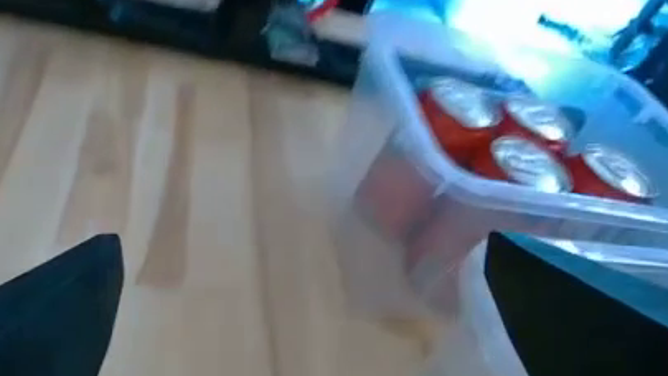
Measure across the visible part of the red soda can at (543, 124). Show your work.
Physical size: about 5.7 cm
Edge pixels: (503, 111), (573, 135)
Apparent size = sqrt((573 - 503)^2 + (135 - 111)^2) = 74 px
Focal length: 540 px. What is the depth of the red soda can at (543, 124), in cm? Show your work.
Depth = focal length * physical size / apparent size = 540 * 5.7 / 74 = 41.6 cm
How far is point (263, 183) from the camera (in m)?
0.442
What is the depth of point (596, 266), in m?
0.087
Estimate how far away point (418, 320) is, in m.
0.383
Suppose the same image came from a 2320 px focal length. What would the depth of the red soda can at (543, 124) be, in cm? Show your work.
Depth = focal length * physical size / apparent size = 2320 * 5.7 / 74 = 178.7 cm
